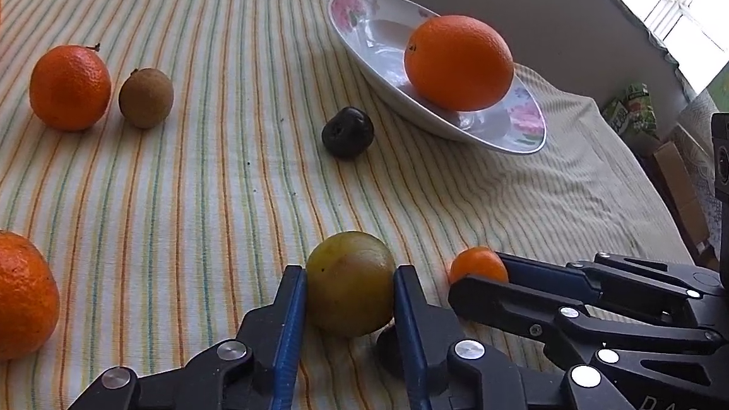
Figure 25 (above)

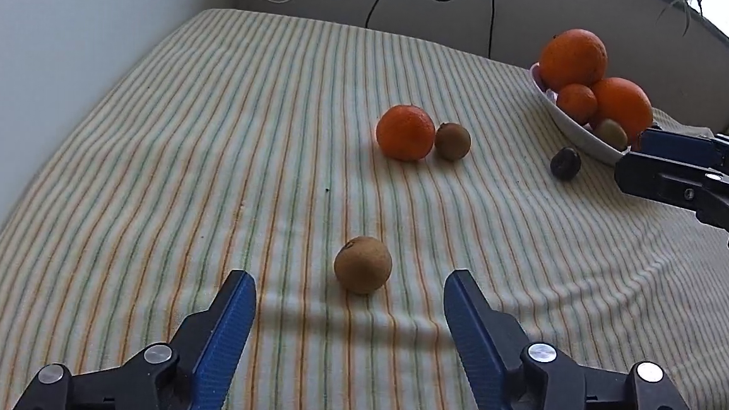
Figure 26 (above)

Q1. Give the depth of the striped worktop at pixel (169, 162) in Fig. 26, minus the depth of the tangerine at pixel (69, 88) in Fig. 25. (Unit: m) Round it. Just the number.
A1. 0.09

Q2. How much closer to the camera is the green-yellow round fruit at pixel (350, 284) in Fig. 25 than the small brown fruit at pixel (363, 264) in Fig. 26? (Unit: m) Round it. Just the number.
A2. 0.04

